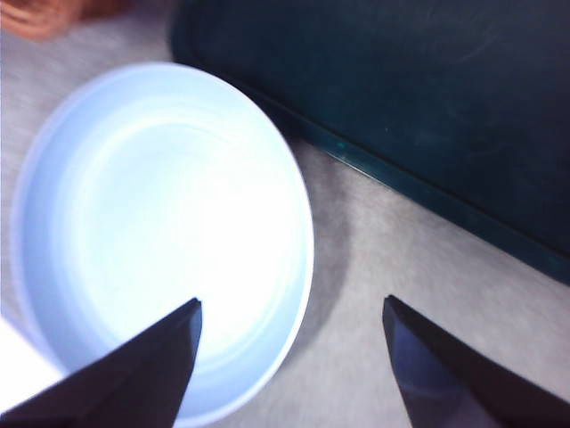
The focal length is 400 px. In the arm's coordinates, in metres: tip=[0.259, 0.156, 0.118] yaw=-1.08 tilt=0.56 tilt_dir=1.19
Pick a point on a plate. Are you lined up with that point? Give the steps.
Plate: at (161, 195)
Going straight down, the gripper lands at: (359, 278)
Error right in the image ≈ -0.125 m
Error up in the image ≈ 0.046 m
Image right, in the arm's axes = (cos(yaw), sin(yaw)) = (cos(-1.08), sin(-1.08)) = (0.471, -0.882)
Image up, in the arm's axes = (-sin(yaw), cos(yaw)) = (0.882, 0.471)
Move = error right * image right + error up * image up = -0.125 * (0.471, -0.882) + 0.046 * (0.882, 0.471) = (-0.018, 0.132) m
New position = tip + move = (0.259, 0.156) + (-0.018, 0.132) = (0.241, 0.288) m
Length of the move = sqrt((-0.018)^2 + 0.132^2) = 0.133 m
Lined up (within 0.02 m)? 0.133 >= 0.02, so no
